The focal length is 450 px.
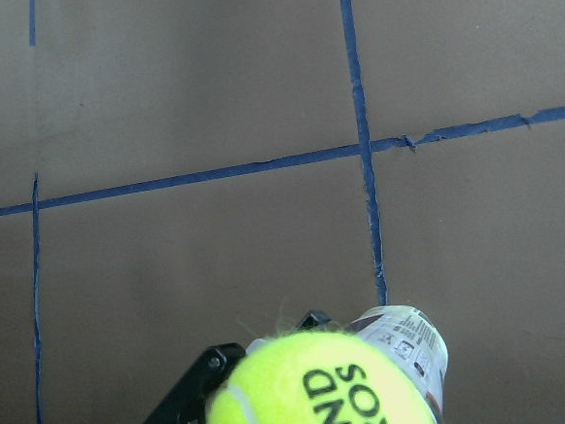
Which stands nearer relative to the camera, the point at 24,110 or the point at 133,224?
the point at 133,224

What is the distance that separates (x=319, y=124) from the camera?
422mm

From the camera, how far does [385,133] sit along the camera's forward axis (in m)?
0.40

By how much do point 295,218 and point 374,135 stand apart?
105 mm

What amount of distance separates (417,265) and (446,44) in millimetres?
192

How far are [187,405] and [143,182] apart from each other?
325 mm

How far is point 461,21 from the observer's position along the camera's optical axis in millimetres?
384

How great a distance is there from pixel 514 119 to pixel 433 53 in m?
0.09

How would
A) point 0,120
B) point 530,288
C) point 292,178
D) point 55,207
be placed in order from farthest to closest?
point 0,120 > point 55,207 > point 292,178 > point 530,288

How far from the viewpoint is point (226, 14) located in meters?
0.47

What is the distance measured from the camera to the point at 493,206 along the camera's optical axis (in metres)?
0.36

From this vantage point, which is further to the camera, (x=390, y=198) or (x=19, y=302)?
(x=19, y=302)

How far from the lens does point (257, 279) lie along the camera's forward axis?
1.419ft

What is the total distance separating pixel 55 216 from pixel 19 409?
0.23 meters

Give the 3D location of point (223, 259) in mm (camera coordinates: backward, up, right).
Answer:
(-447, -47, -59)

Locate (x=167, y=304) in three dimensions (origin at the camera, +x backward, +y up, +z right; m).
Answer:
(-0.466, -0.096, -0.119)

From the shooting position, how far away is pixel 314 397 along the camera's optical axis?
113 millimetres

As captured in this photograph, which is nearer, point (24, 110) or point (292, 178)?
point (292, 178)

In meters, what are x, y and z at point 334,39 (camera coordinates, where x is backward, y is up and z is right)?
(-0.423, 0.163, 0.049)

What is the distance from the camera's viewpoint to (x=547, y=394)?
1.120ft

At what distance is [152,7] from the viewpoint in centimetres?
50.2

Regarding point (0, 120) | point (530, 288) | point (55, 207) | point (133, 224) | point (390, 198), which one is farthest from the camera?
point (0, 120)

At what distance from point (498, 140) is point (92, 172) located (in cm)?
42.1
